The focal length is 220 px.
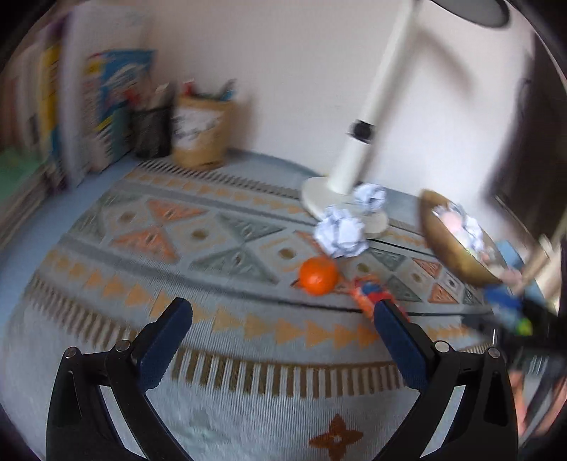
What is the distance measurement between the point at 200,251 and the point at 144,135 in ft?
0.863

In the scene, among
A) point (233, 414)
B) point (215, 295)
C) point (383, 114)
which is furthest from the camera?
point (383, 114)

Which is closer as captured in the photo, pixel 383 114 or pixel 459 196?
pixel 383 114

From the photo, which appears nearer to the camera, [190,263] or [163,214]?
[190,263]

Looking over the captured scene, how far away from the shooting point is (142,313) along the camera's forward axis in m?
0.143

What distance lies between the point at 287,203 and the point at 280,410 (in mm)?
264

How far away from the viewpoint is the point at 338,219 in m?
0.244

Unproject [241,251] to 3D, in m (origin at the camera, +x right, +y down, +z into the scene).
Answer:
(-0.041, 0.016, 0.225)

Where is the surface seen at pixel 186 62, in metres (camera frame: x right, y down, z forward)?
(-0.173, -0.317, 0.275)

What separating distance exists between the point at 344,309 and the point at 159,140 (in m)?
0.390

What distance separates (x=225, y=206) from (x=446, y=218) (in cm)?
35.5

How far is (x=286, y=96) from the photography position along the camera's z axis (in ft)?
1.072

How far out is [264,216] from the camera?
11.03 inches

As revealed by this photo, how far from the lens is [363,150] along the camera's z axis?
30.2 centimetres

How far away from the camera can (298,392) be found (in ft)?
0.431

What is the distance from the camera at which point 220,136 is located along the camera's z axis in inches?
12.15

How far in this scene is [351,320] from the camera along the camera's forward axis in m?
0.192

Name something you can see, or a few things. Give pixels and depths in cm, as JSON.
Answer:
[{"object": "patterned cloth", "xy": [212, 255], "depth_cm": 21.1}, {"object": "paper ball", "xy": [340, 233], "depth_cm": 23.9}]
